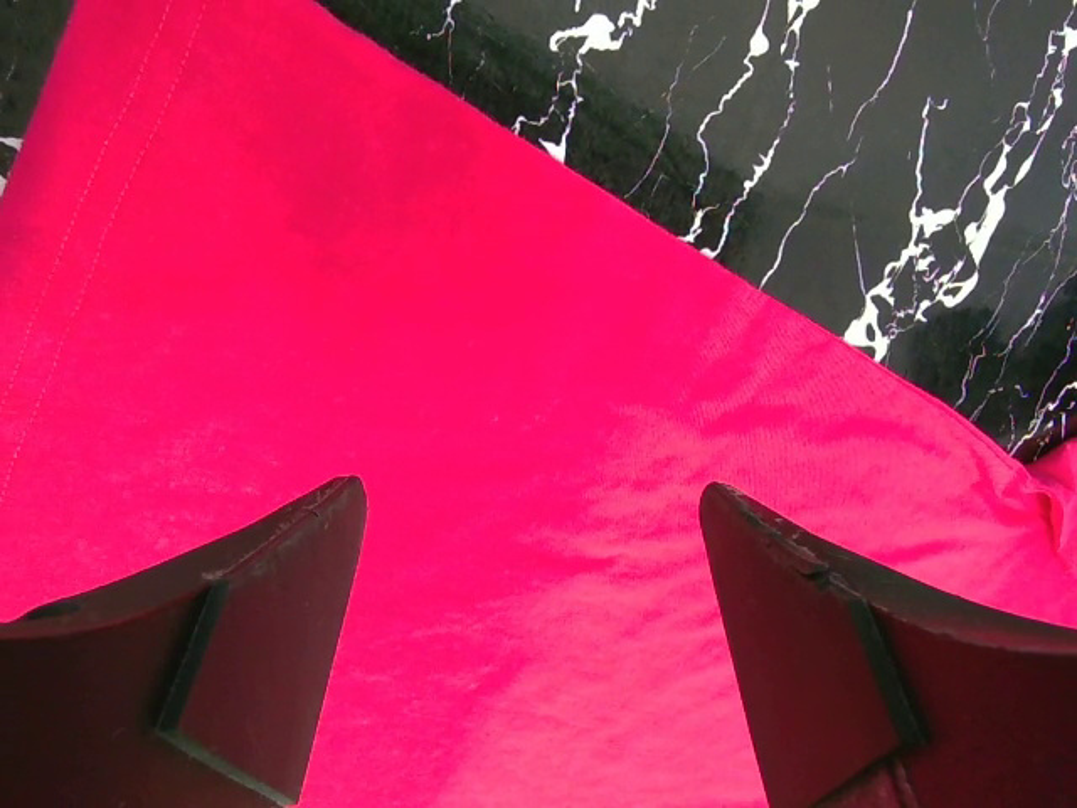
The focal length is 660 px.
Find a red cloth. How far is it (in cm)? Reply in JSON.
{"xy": [290, 273], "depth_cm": 18.1}
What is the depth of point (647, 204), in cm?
21.2
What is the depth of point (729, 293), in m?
0.237
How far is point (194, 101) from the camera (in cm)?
15.7
